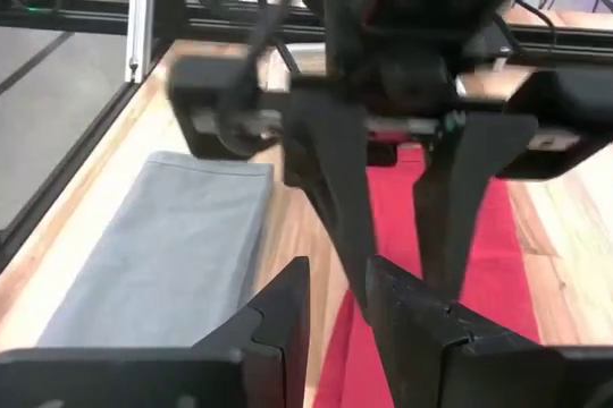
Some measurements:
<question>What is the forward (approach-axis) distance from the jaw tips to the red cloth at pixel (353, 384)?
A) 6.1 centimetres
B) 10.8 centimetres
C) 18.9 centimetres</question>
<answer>A</answer>
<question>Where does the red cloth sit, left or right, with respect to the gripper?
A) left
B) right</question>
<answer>B</answer>
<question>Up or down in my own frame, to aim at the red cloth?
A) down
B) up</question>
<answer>A</answer>
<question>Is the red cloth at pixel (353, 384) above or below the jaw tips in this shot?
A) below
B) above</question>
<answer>A</answer>
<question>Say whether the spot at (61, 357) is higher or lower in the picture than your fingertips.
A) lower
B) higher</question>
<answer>A</answer>
